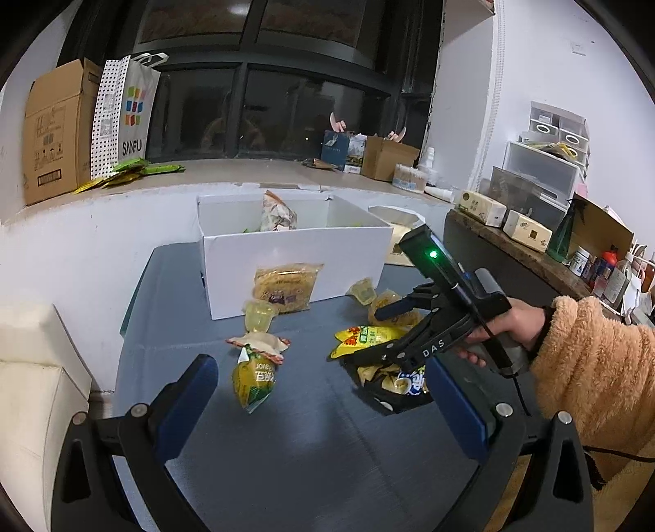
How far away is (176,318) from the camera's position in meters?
0.30

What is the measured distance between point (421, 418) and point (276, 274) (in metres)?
0.24

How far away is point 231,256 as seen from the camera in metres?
0.28

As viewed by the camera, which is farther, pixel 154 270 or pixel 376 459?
pixel 154 270

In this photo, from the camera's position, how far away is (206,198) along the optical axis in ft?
1.33

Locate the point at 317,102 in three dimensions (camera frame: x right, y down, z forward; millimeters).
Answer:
(-25, -793, 901)

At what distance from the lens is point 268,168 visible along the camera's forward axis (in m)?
0.71

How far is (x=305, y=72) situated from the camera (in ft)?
2.54

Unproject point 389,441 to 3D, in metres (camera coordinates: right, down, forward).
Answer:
(0.066, 0.158, 0.209)

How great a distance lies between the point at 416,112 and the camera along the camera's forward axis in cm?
92.9

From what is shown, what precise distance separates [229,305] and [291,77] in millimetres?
1018

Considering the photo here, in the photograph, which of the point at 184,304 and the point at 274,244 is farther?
the point at 184,304

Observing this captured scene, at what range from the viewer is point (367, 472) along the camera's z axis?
180mm

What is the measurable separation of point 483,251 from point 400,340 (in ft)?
3.11

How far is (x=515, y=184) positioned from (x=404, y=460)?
2.804 feet

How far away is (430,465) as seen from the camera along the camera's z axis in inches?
7.31

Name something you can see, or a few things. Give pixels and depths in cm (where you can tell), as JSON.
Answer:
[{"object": "green-yellow packet", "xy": [252, 381], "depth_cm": 20.9}, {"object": "white box", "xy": [295, 257], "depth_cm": 32.5}, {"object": "noodle pack", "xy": [287, 287], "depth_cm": 31.4}, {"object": "snack bag", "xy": [278, 213], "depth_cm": 38.1}, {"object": "furry orange sleeve", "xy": [594, 368]}, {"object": "cream sofa", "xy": [37, 389]}]

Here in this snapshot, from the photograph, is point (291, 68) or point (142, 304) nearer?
point (142, 304)
